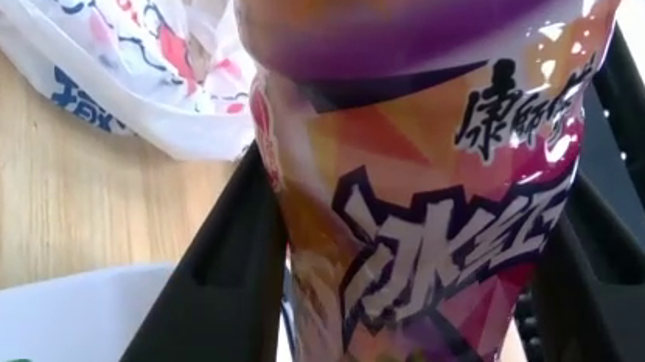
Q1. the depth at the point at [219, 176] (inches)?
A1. The depth is 15.1 in.

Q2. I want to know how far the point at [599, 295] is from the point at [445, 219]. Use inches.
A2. They're about 1.0 in apart.

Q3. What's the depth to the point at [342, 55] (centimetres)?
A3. About 6.3 cm from the camera.

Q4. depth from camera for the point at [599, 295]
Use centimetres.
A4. Around 7.4 cm.

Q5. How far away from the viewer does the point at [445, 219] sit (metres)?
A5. Depth: 0.076 m.

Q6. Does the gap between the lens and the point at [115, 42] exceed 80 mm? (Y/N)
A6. Y.

